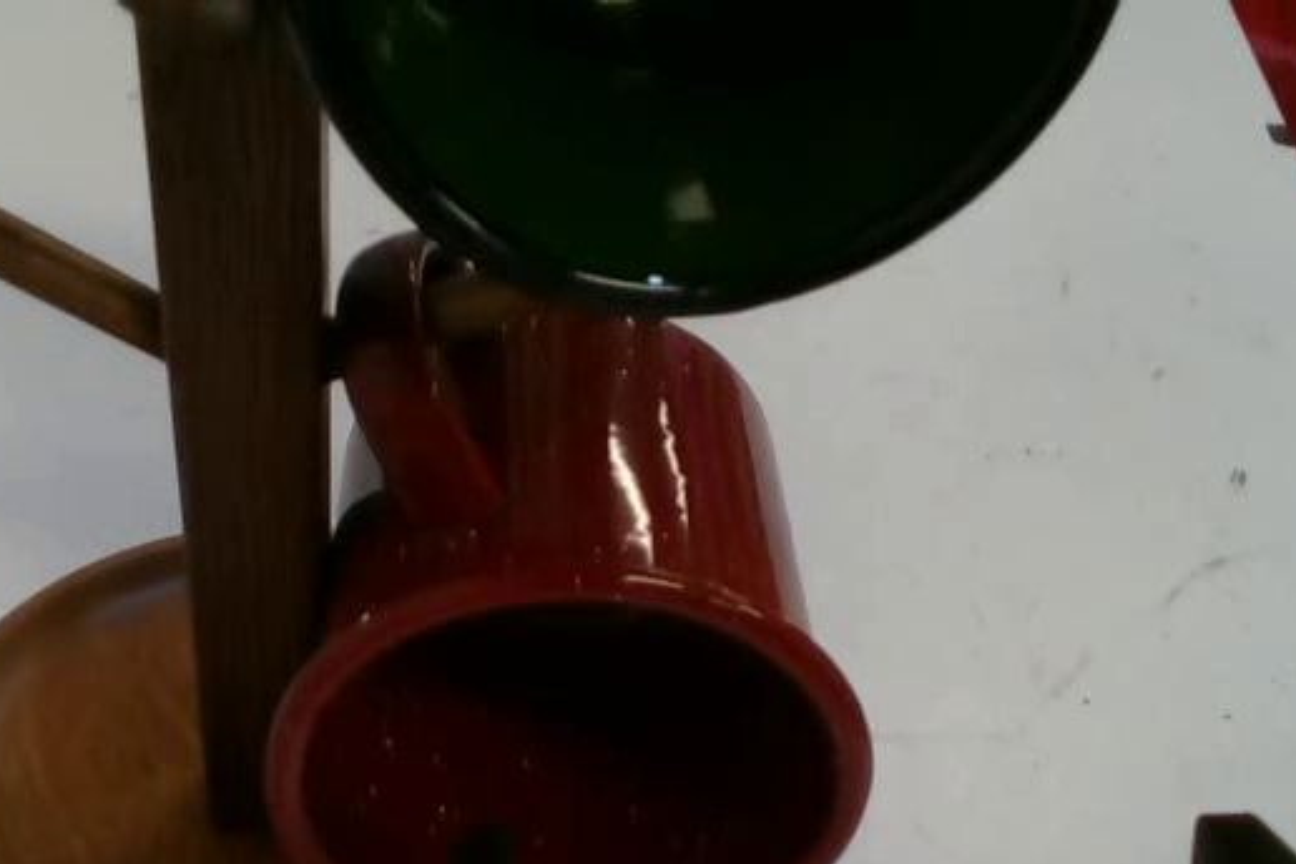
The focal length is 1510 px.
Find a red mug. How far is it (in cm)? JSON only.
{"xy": [571, 659], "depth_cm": 33.3}
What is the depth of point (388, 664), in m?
0.314
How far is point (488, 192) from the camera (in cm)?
17.5
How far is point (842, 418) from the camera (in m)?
0.459
